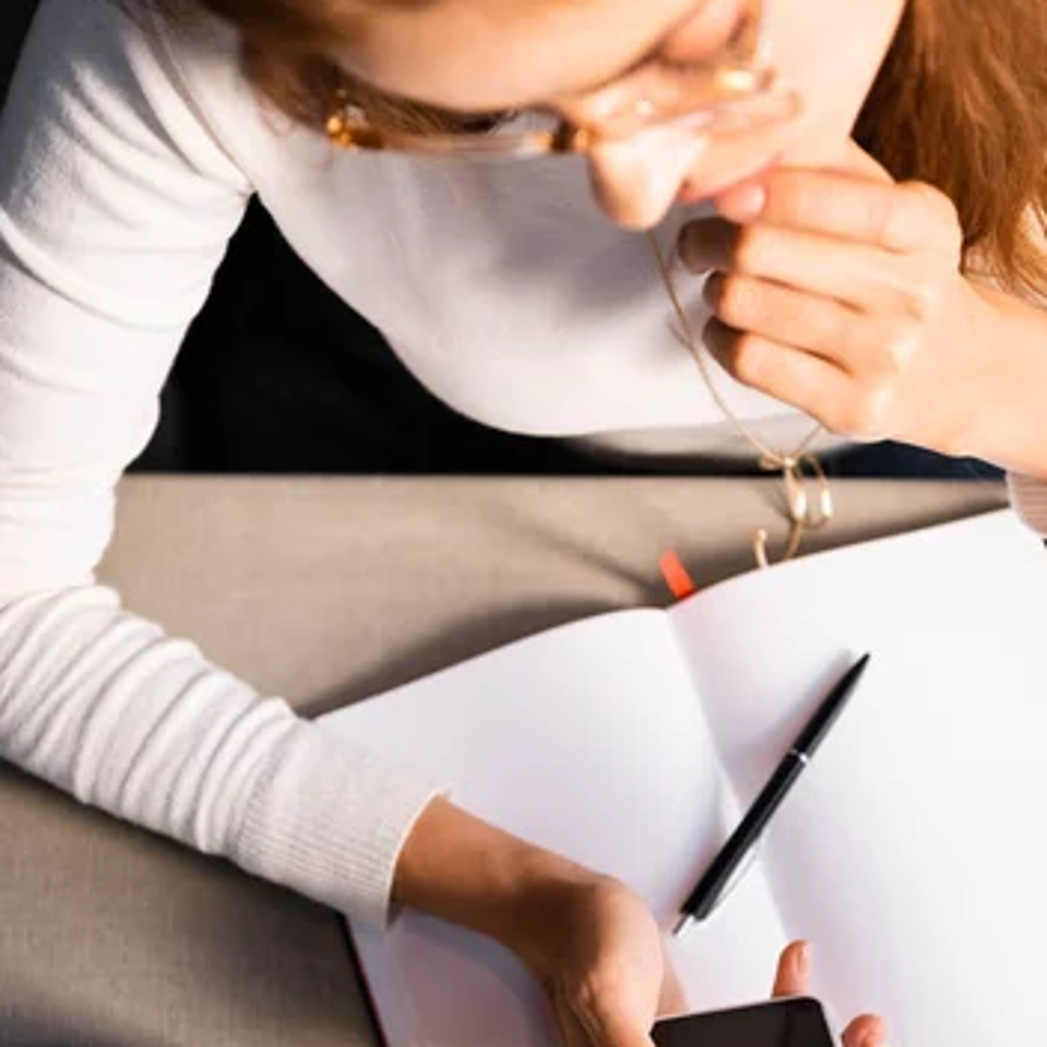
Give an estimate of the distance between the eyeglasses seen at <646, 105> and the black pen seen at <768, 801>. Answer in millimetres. 310 millimetres
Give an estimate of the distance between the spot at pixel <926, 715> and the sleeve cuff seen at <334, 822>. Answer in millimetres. 237 millimetres
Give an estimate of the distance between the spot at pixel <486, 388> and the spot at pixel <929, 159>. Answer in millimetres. 230 millimetres
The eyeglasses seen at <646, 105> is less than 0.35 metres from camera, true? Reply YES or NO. NO
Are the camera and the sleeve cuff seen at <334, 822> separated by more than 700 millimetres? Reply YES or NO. YES
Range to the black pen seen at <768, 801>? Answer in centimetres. 106.2 centimetres
